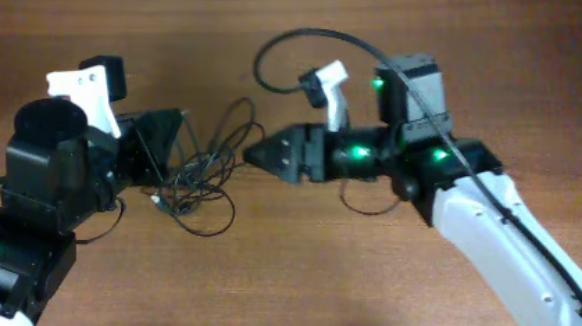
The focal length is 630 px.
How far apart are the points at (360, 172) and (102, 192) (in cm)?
28.5
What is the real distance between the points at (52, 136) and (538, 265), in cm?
38.3
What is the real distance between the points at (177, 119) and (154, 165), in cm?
10.4
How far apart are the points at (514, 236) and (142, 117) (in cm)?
33.4
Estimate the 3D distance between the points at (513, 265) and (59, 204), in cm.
35.8
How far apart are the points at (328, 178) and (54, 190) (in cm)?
30.6
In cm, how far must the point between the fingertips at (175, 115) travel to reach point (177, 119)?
0.8
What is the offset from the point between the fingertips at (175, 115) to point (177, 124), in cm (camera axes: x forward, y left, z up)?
-0.8, -0.2, -0.9
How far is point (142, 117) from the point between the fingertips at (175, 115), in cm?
9.9
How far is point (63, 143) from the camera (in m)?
0.49
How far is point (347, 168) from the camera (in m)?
0.69
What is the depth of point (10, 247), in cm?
49.1
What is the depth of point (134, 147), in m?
0.60
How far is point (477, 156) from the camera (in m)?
0.58
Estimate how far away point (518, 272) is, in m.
0.48
